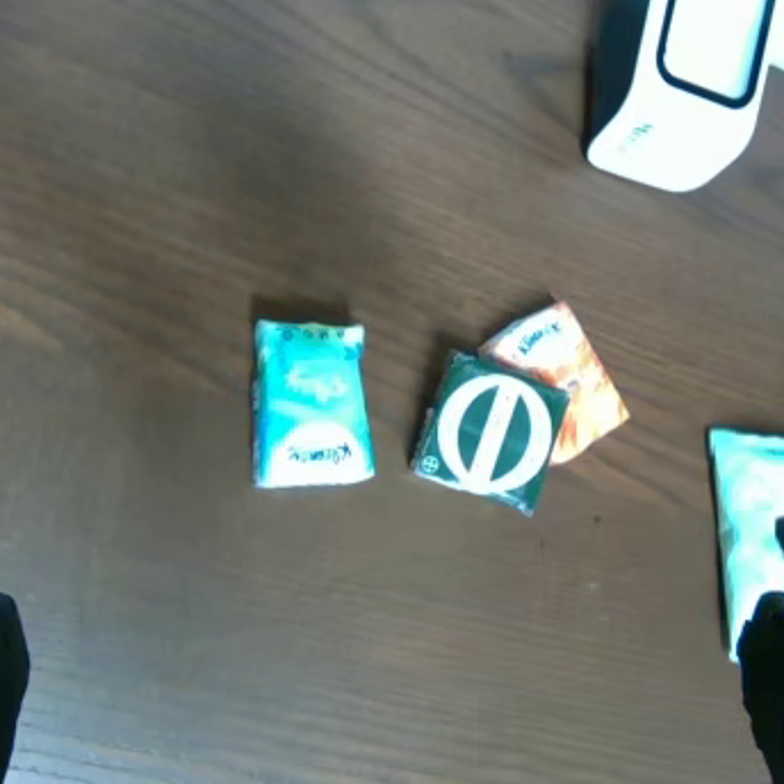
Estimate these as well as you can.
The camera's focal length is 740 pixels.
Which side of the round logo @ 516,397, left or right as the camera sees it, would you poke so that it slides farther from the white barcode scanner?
right
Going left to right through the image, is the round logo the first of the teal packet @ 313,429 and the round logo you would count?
no
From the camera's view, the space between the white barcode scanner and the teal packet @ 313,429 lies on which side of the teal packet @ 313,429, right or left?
right
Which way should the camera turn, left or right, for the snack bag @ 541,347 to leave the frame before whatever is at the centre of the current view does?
left
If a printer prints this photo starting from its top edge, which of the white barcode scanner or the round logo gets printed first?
the white barcode scanner
